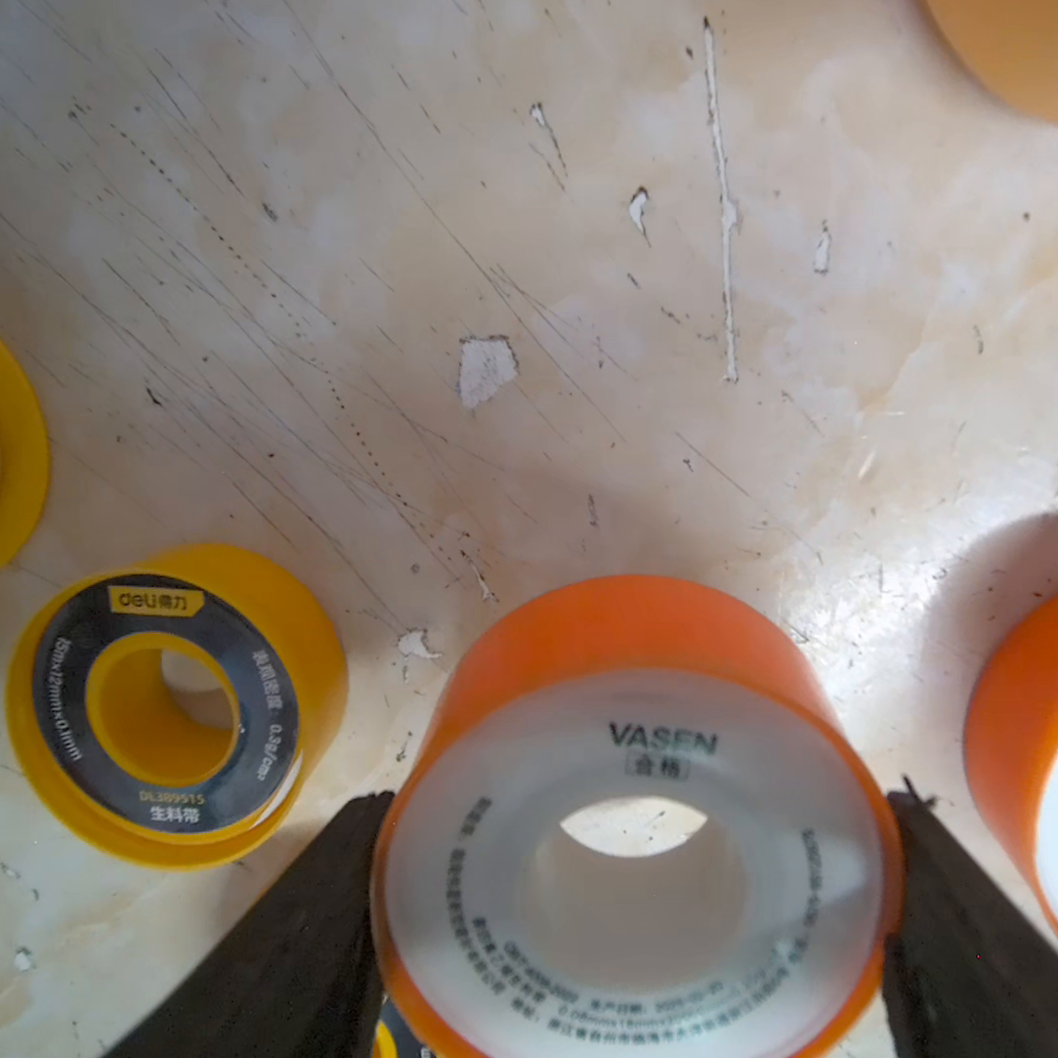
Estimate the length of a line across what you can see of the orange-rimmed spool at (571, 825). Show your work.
True size ≈ 6.3 cm
Endpoints: (384, 825), (894, 825)
Size in pixels = 894 − 384 = 510 px
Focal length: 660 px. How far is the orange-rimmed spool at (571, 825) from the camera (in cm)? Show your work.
Distance = focal length × true size / size in pixels = 660 × 6.3 / 510 = 8.2 cm
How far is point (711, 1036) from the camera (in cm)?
9.1
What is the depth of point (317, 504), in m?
0.128
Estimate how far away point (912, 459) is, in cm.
12.5
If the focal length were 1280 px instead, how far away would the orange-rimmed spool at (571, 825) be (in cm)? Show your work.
Distance = focal length × true size / size in pixels = 1280 × 6.3 / 510 = 15.8 cm
